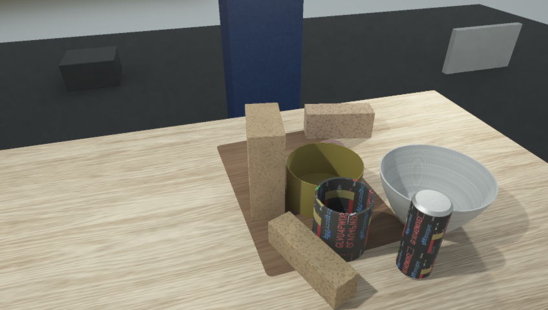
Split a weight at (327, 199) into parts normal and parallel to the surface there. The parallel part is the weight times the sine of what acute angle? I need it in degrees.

90

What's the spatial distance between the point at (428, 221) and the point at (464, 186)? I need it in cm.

23

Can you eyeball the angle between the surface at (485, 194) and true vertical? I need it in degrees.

21

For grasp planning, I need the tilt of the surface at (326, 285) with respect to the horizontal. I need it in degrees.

90

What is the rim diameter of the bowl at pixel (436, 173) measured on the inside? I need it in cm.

18

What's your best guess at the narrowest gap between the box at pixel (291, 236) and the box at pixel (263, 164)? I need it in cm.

3

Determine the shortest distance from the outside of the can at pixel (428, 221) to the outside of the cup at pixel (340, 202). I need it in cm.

5

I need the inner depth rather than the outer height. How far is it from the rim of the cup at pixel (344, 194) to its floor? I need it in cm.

10

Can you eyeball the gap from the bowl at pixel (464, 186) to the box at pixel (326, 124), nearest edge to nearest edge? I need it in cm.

18

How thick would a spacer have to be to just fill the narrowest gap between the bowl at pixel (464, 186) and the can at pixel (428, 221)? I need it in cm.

1

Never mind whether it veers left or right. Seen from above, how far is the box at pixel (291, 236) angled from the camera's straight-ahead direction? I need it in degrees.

36

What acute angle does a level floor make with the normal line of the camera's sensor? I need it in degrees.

34

